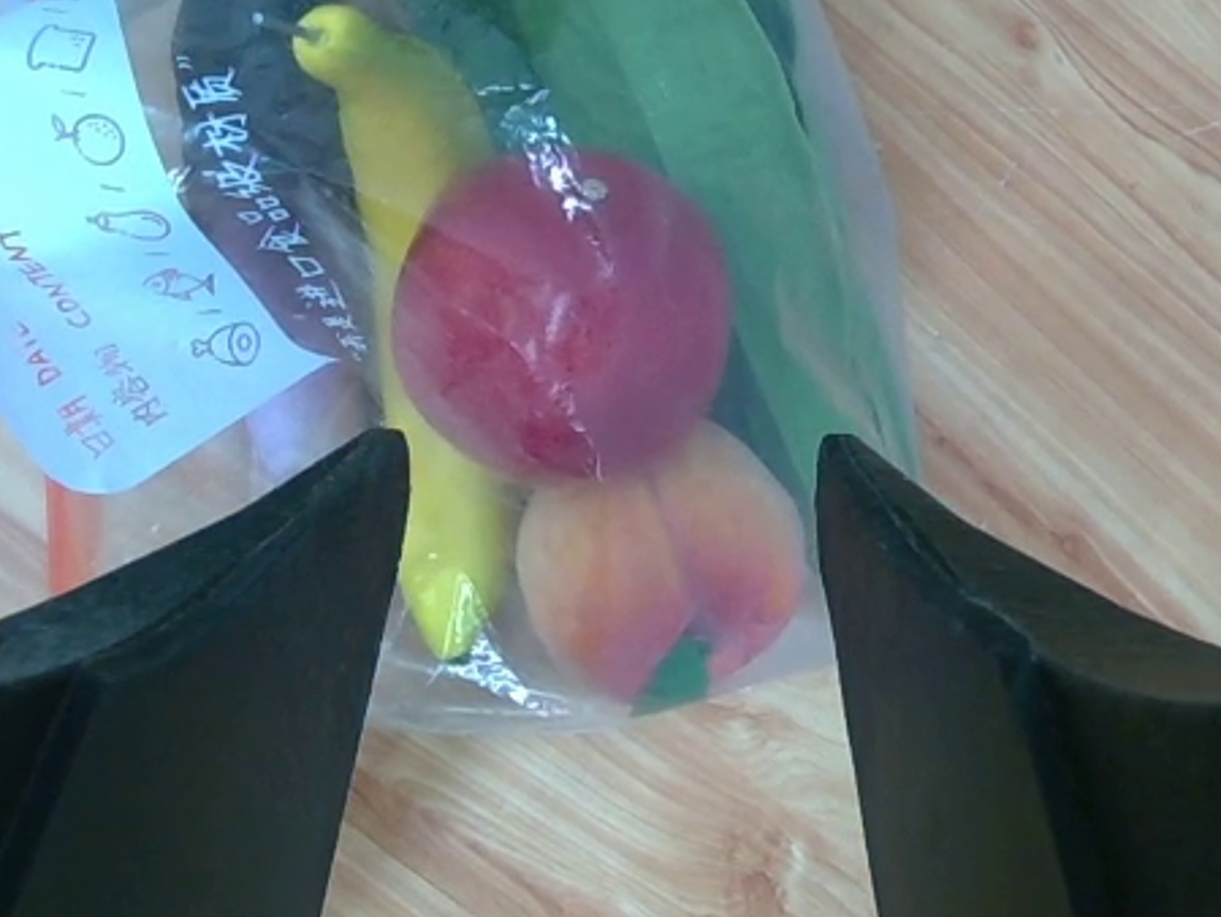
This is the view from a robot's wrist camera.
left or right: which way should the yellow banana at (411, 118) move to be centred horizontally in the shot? Right
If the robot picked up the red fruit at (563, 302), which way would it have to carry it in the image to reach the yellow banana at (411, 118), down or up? Up
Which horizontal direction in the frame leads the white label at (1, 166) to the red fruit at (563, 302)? Right
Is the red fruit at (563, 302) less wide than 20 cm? Yes
